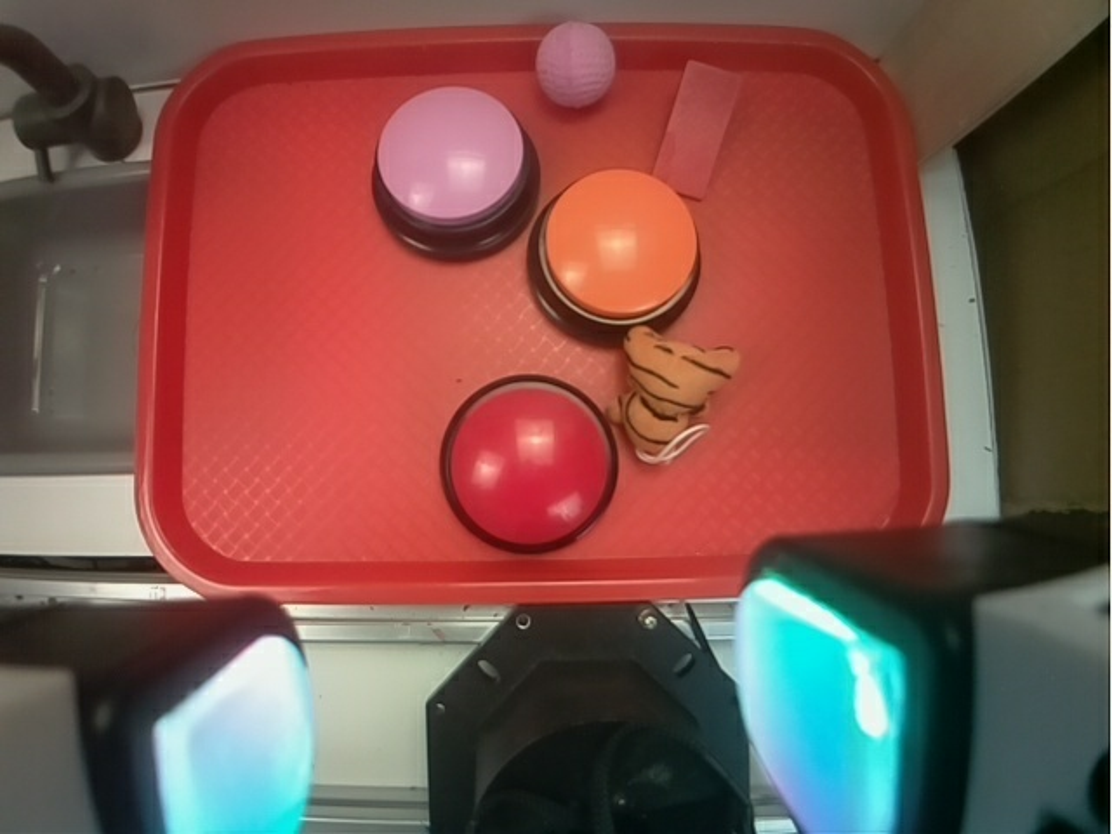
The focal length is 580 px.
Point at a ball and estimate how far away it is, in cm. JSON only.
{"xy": [574, 65], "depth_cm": 28.4}
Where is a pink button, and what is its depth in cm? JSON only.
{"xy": [454, 160], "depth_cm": 28.6}
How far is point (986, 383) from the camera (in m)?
0.331
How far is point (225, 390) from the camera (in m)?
0.312
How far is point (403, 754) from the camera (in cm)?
30.9
